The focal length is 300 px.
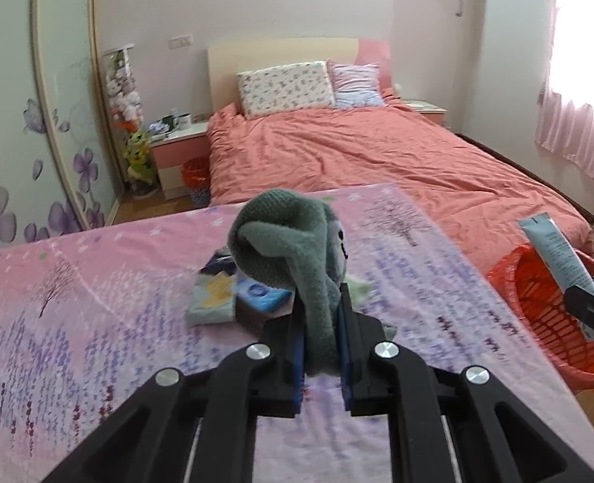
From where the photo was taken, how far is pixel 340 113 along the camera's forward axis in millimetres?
1854

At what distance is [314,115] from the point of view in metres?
1.835

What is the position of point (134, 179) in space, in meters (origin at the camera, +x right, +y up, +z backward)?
(-1.255, 0.455, -1.988)

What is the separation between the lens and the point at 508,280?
328mm

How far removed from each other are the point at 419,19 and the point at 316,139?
1.818 metres

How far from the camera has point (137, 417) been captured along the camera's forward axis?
0.181 feet

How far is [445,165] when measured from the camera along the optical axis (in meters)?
1.205

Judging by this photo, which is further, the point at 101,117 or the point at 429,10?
the point at 429,10

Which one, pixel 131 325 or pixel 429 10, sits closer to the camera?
pixel 131 325

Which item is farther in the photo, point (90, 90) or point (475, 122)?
point (475, 122)

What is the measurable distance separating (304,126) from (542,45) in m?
2.265

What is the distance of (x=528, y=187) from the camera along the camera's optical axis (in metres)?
1.006

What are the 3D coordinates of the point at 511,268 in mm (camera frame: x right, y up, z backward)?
(307, -44, -344)

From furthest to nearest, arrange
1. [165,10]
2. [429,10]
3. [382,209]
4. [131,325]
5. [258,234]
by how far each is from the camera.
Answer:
[429,10] > [165,10] > [382,209] > [131,325] > [258,234]

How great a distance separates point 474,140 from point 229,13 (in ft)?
8.839

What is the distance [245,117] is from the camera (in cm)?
182.0

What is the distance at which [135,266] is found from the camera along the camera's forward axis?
38.3 cm

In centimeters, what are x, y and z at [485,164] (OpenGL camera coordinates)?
(93.0, 37.7, -121.5)

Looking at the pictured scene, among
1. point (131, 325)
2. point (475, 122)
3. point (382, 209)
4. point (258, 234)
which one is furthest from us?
point (475, 122)

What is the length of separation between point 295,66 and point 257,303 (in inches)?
79.34

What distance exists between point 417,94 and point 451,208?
208.6 centimetres

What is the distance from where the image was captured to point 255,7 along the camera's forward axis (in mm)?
1652

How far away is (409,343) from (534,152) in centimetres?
278.1
